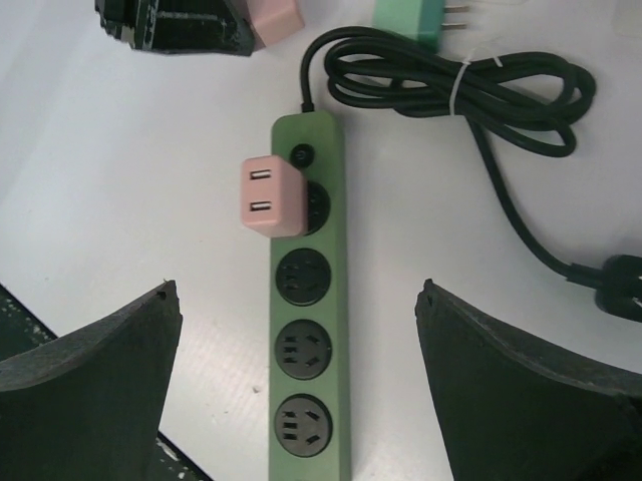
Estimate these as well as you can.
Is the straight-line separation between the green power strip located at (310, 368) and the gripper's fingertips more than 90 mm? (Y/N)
Y
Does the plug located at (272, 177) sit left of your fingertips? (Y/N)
Y
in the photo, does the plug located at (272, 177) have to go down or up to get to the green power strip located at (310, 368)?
Down
